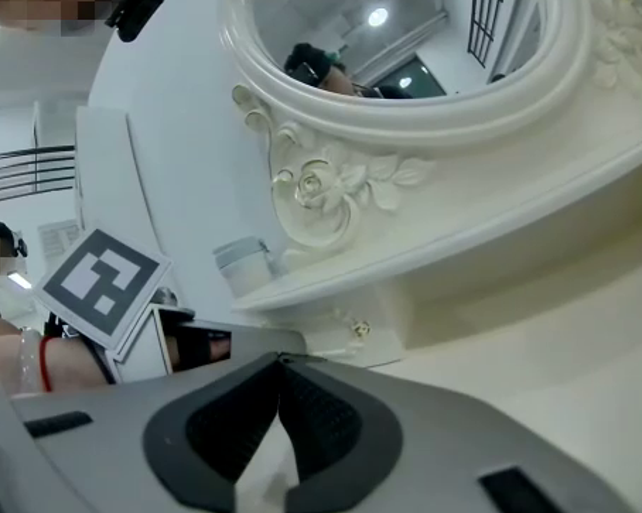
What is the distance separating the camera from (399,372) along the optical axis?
164mm

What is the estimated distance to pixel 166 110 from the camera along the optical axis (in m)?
0.49

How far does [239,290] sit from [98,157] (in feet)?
3.00

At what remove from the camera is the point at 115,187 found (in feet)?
1.90

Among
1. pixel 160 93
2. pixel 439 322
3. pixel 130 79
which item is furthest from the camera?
pixel 130 79

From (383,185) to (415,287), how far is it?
0.13 m

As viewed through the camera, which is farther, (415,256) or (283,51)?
(283,51)

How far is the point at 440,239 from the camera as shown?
0.13 m

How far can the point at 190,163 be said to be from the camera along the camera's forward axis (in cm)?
48.5

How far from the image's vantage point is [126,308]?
8.1 cm

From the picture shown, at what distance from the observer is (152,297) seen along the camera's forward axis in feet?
0.31

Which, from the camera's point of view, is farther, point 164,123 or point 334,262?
point 164,123

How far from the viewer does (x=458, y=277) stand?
183 millimetres

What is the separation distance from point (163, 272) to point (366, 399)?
4.73 inches

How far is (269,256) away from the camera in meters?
0.36

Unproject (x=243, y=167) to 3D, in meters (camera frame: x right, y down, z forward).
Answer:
(-0.157, -0.188, 0.402)

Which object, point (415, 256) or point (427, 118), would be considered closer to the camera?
point (415, 256)

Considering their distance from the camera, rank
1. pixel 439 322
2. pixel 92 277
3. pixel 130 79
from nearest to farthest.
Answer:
1. pixel 92 277
2. pixel 439 322
3. pixel 130 79

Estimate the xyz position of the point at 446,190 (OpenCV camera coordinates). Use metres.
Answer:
(0.139, -0.070, 0.218)

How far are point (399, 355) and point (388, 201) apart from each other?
0.17 m

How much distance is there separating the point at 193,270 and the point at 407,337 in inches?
25.35

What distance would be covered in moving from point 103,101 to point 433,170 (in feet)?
6.90

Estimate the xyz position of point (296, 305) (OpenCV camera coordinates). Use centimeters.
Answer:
(-2.2, 4.6, 19.4)
